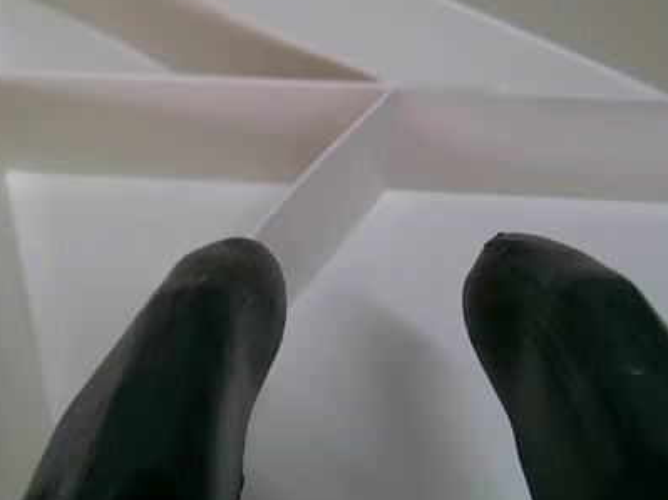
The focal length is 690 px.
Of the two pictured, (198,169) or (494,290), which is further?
(198,169)

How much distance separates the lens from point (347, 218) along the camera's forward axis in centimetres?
14.8

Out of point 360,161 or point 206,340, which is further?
point 360,161

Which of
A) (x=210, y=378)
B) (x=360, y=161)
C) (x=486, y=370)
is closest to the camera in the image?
(x=210, y=378)

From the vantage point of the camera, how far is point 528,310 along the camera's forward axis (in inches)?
3.13

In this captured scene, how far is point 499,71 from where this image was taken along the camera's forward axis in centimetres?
16.6

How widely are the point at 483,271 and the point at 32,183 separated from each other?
113mm

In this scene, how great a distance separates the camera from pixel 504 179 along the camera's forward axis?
6.14 inches

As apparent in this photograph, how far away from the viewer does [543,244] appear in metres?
0.091

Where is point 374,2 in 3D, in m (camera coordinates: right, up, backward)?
(0.011, 0.067, -0.185)

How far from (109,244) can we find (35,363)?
0.031 m

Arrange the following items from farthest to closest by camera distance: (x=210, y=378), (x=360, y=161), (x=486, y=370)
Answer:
(x=360, y=161) → (x=486, y=370) → (x=210, y=378)

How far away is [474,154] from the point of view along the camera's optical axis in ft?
0.501

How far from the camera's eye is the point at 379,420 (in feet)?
0.394

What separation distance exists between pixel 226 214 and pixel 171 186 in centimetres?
1.6

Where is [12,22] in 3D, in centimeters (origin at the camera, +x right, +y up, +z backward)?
(-8.6, 6.1, -18.0)

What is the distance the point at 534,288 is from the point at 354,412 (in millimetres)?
52

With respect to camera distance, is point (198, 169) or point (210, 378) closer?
point (210, 378)

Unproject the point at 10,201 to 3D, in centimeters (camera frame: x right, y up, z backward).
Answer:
(-7.4, 1.1, -15.5)

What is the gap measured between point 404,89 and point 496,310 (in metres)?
0.074

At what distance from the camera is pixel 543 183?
15.6 cm

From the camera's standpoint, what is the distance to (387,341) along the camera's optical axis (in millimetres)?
128

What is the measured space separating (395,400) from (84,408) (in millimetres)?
68
